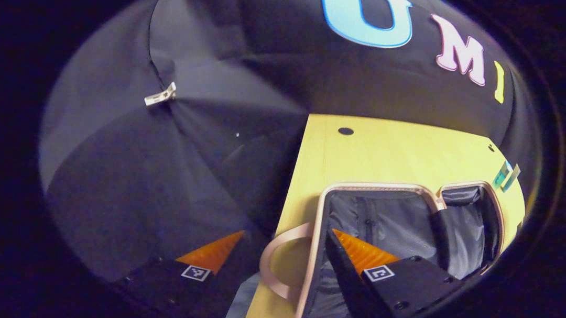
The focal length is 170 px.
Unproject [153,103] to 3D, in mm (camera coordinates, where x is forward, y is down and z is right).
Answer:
(284, -144, -301)

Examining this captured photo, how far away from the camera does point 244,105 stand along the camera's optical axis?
1.671 feet

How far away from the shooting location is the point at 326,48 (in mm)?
381

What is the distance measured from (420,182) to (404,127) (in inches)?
12.88

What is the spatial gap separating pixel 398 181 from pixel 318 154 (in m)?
0.225

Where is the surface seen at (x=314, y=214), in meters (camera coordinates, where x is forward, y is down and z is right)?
(0.295, 0.117, 0.057)

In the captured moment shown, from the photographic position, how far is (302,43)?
377 mm

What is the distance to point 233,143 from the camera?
52.8 cm

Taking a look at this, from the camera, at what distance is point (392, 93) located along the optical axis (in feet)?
1.510

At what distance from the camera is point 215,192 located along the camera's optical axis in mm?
454

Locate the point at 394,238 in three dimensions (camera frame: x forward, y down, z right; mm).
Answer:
(190, 139, 169)

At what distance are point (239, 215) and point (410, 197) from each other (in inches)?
19.09

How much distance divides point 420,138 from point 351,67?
1.265 feet

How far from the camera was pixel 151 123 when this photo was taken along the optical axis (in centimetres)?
30.1

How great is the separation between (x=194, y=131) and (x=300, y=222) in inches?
14.49

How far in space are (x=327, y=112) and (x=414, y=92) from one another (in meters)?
0.359

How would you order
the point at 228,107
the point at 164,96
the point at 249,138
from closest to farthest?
1. the point at 164,96
2. the point at 228,107
3. the point at 249,138

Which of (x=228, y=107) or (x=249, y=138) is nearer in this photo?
(x=228, y=107)

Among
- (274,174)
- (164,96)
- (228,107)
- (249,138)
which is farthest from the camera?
(274,174)

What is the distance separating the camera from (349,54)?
15.09 inches

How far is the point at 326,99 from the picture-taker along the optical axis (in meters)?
0.566

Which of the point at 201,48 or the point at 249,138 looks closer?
the point at 201,48

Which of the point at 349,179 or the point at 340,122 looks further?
the point at 340,122
